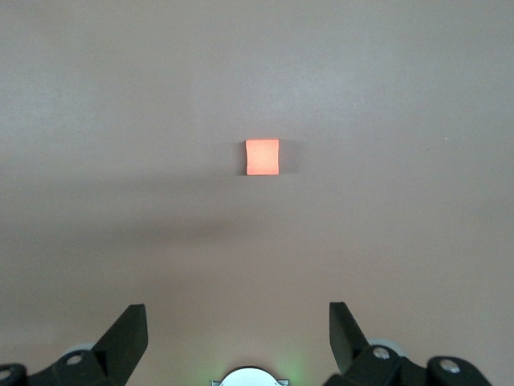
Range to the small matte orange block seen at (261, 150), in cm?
57.5 cm
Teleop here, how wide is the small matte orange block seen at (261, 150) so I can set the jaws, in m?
0.057 m
